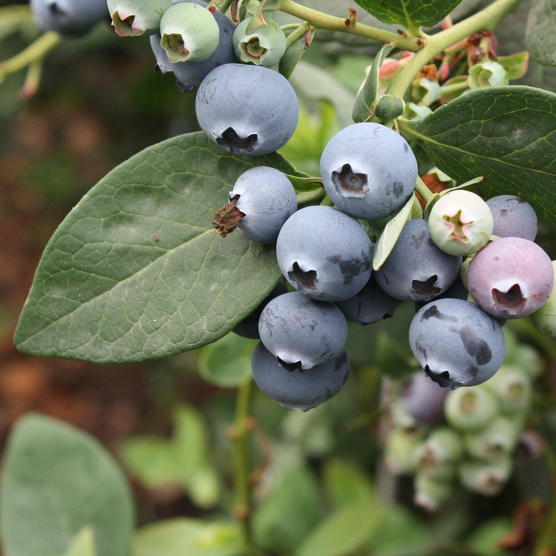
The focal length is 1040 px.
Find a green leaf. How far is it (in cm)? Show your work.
Location: (149, 261)
Endpoints: (28, 352), (280, 157)
Span in the image = sqrt((280 - 28)^2 + (352 - 157)^2) = 319 px
Real span ≈ 5.2 cm
Distance = focal length * real span / span in the image = 1040 * 5.2 / 319 = 17.0 cm
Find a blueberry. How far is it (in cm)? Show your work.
Location: (247, 108)
Endpoints: (197, 91), (296, 124)
Span in the image = sqrt((296 - 197)^2 + (124 - 91)^2) = 104 px
Real span ≈ 1.6 cm
Distance = focal length * real span / span in the image = 1040 * 1.6 / 104 = 16.0 cm
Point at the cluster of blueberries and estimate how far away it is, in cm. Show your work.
Location: (461, 431)
Endpoints: (396, 474), (541, 368)
Span in the image = sqrt((541 - 396)^2 + (474 - 368)^2) = 180 px
Real span ≈ 4.2 cm
Distance = focal length * real span / span in the image = 1040 * 4.2 / 180 = 24.3 cm
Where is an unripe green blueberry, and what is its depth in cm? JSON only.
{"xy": [460, 223], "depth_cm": 15.0}
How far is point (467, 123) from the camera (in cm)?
16.1
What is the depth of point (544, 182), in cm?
15.8
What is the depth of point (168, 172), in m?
0.17
